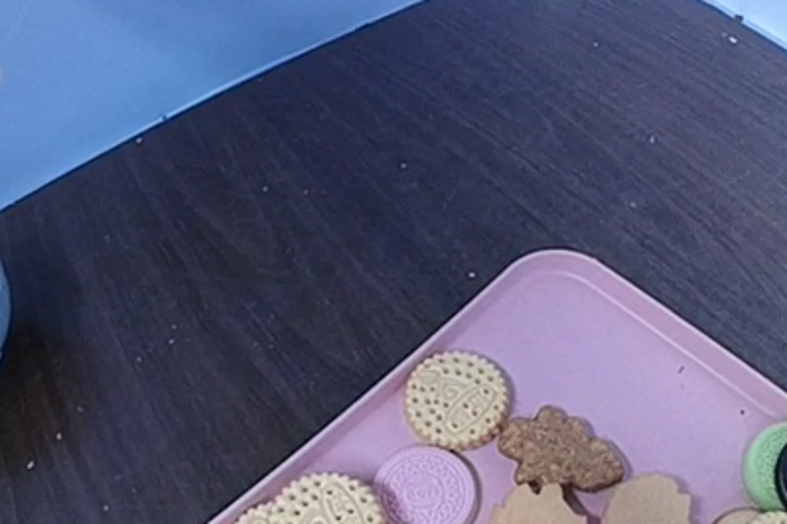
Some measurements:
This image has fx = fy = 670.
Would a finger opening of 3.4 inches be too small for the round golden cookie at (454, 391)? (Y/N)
N
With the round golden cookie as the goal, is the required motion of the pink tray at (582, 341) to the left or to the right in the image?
left
